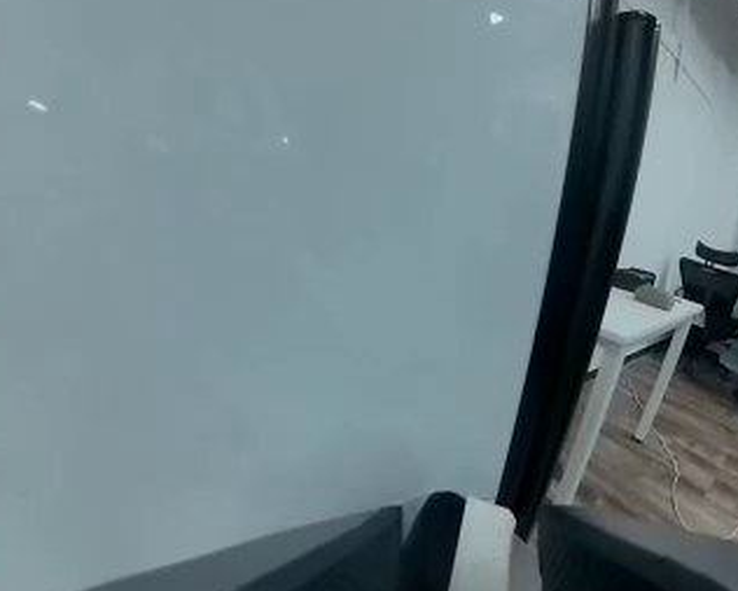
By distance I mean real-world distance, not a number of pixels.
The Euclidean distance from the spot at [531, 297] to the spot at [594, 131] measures 7.5 centimeters.
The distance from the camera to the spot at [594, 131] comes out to 12.0 centimeters.
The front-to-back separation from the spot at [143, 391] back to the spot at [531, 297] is 5.5 centimeters.
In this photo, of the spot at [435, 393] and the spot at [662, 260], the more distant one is the spot at [662, 260].
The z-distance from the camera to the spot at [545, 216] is 12.5 centimeters.
